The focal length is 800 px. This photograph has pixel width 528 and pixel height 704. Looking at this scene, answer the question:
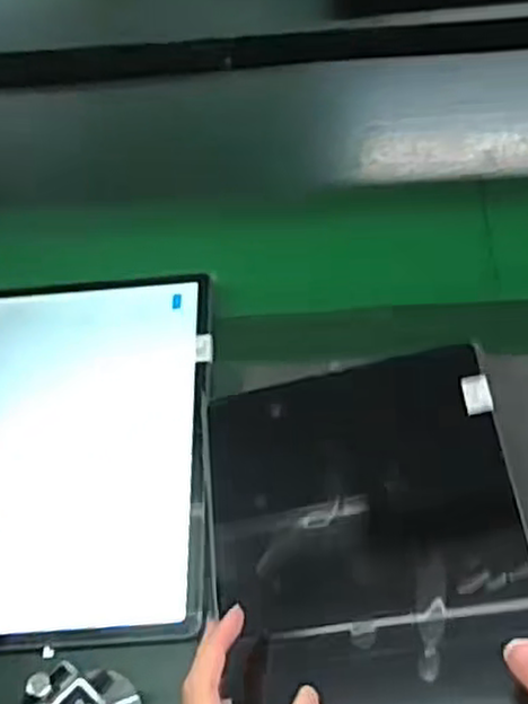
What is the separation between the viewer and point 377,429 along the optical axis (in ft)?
1.485

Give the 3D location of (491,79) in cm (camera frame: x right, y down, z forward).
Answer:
(26.3, -30.9, 92.2)

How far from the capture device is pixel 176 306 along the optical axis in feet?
1.865

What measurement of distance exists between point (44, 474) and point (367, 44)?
2.070ft

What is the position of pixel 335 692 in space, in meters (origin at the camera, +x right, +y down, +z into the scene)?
(0.035, 0.165, 0.371)

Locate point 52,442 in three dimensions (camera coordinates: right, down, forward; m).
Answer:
(-0.136, 0.061, 0.535)

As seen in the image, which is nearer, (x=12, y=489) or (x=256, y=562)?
(x=256, y=562)

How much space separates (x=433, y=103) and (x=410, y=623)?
2.385ft

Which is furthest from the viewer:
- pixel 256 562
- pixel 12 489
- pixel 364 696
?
pixel 12 489

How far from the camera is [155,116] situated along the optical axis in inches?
45.14

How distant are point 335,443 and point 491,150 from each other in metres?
0.324

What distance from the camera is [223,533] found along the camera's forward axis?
44.0cm

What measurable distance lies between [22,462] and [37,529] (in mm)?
46

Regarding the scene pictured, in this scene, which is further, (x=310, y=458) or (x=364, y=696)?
(x=310, y=458)

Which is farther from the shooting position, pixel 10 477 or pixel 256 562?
pixel 10 477

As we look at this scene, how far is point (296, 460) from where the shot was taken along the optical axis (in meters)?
0.455

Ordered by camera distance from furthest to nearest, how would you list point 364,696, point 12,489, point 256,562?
point 12,489, point 256,562, point 364,696

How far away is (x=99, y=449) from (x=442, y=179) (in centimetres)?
35.3

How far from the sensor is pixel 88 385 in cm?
55.1

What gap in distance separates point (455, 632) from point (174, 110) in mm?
899

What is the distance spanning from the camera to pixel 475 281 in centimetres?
65.4

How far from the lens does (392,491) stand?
1.412ft

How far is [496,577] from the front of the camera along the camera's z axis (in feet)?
1.248
